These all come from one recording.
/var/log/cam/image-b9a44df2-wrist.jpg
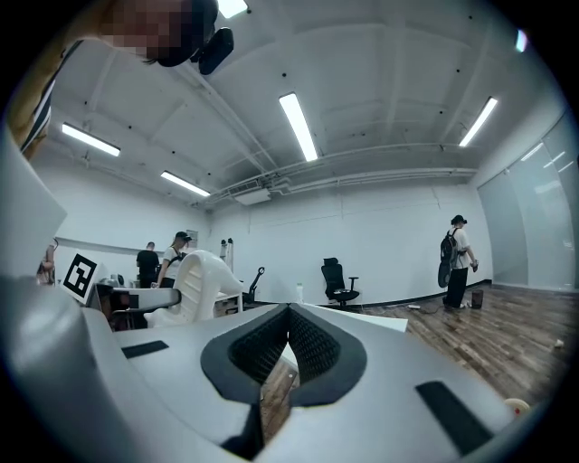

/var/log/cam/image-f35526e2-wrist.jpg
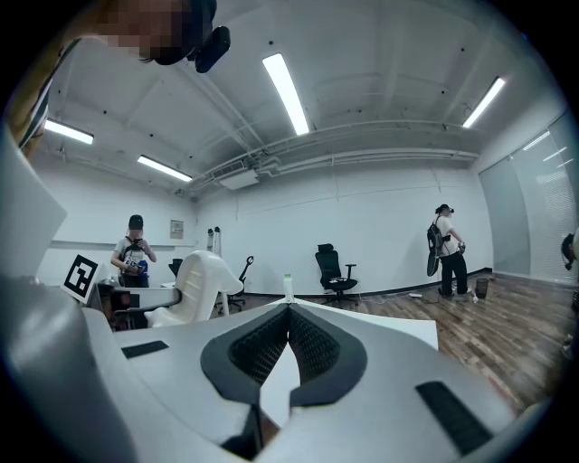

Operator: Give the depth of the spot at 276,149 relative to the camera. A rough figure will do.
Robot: 261 centimeters.
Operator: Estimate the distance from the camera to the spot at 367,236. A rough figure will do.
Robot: That's 250 centimeters.
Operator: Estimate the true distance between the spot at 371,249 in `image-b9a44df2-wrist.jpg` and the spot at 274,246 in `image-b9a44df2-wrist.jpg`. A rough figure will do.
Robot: I'd say 229 centimeters.
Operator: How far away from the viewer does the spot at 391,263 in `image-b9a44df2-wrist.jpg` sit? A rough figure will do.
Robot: About 248 centimeters.
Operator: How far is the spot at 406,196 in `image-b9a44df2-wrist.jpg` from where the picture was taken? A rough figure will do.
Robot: It's 256 centimeters away.
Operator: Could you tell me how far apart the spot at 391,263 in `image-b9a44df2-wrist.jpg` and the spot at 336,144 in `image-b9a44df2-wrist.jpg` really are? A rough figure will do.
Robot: My estimate is 296 centimeters.
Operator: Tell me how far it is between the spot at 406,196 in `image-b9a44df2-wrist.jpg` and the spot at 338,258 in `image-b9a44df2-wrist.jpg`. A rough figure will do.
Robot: Approximately 224 centimeters.
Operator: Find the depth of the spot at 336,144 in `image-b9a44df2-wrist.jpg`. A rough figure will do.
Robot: I'd say 281 centimeters.
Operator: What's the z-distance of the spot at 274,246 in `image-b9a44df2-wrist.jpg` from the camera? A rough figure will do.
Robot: Looks like 343 centimeters.
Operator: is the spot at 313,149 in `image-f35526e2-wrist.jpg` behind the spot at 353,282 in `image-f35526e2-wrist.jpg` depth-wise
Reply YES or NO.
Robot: YES
